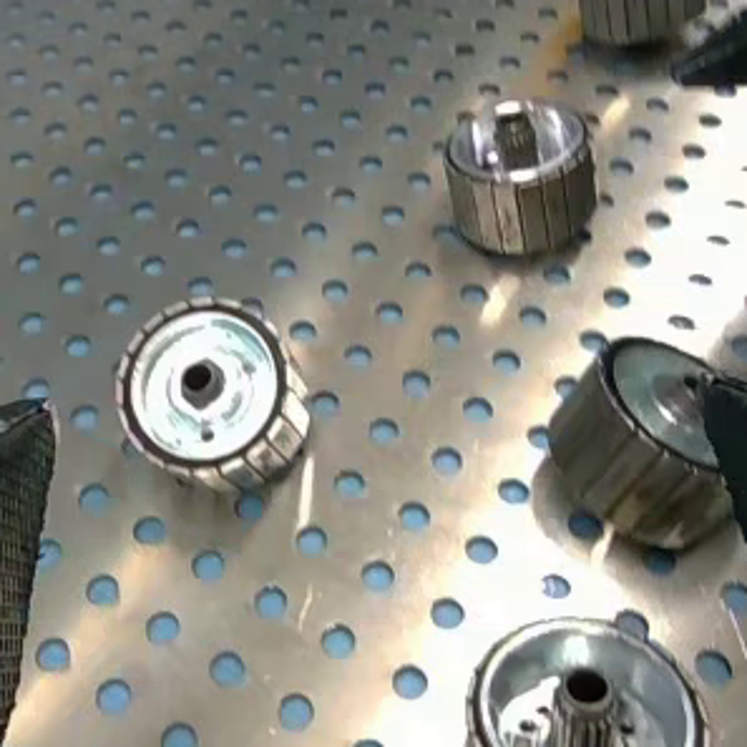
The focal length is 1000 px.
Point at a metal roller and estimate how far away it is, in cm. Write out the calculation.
Position in the image: (630, 446)
Opposite edges: (620, 340), (651, 544)
Size in pixels = √((651 - 620)² + (544 - 340)²) = 206 px
Actual size ≈ 3.9 cm
Depth = focal length × actual size / size in pixels = 1000 × 3.9 / 206 = 18.9 cm
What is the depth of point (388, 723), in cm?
17.4
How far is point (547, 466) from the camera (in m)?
0.207
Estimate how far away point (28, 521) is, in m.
0.096
